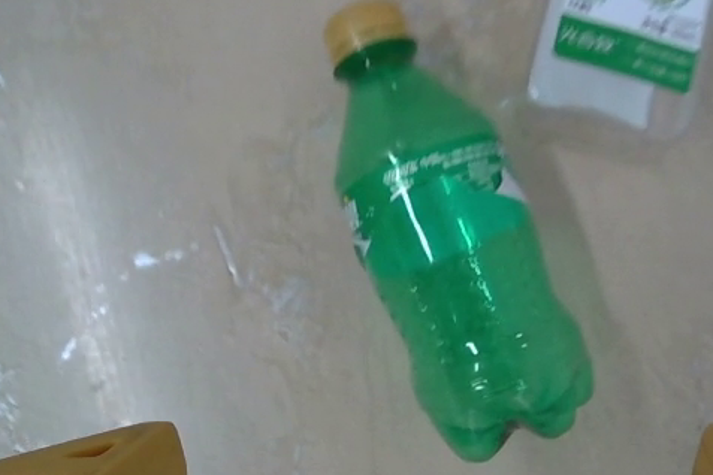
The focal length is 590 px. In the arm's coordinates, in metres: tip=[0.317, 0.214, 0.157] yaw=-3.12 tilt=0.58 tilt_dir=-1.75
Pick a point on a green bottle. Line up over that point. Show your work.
Green bottle: at (453, 289)
Going straight down, the gripper lands at: (394, 357)
Gap right in the image ≈ 0.016 m
Gap up in the image ≈ 0.027 m
Image right, in the arm's axes = (cos(yaw), sin(yaw)) = (cos(-3.12), sin(-3.12)) = (-1.000, -0.022)
Image up, in the arm's axes = (-sin(yaw), cos(yaw)) = (0.022, -1.000)
Move = gap right × image right + gap up × image up = 0.016 × (-1.000, -0.022) + 0.027 × (0.022, -1.000) = (-0.015, -0.027) m
New position = tip + move = (0.317, 0.214) + (-0.015, -0.027) = (0.302, 0.187) m
Distance to move = √((-0.015)² + (-0.027)²) = 0.031 m
Lined up before moving (within 0.02 m)? 0.031 ≥ 0.02, so no
